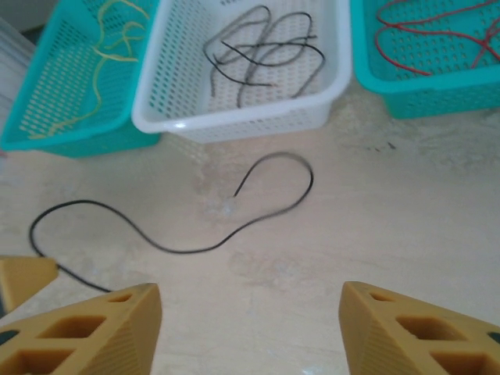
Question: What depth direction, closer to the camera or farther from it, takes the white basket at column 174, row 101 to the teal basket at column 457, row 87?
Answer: closer

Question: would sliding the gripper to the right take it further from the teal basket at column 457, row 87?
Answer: no

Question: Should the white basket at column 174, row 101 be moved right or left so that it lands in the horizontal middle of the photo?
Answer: right

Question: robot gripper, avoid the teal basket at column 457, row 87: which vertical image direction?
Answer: down

